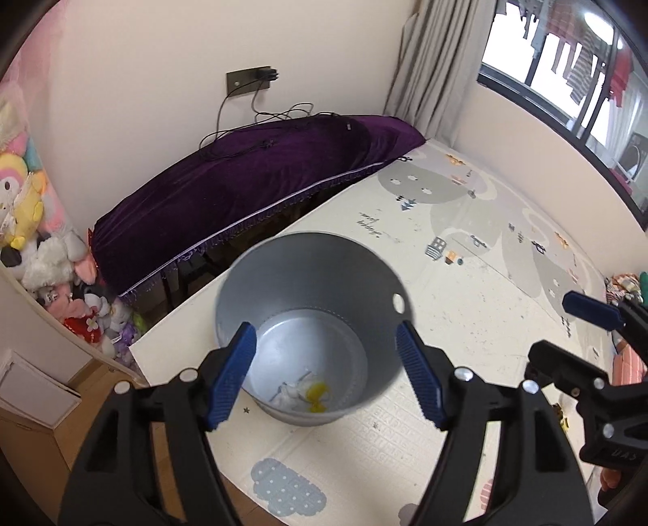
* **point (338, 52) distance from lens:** 0.77 m
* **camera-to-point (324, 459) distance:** 0.36 m
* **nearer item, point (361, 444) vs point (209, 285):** point (361, 444)
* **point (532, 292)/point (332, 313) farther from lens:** point (532, 292)
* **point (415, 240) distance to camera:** 0.72 m
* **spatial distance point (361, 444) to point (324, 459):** 0.08 m
